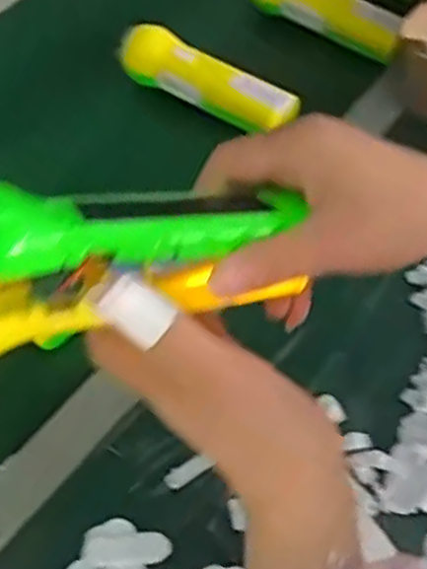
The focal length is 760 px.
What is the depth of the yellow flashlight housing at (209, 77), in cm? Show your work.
Edges: (125, 32), (293, 119)
Physical size: about 17.3 cm
Apparent size = sqrt((293 - 125)^2 + (119 - 32)^2) = 189 px
Depth = focal length * physical size / apparent size = 760 * 17.3 / 189 = 69.6 cm
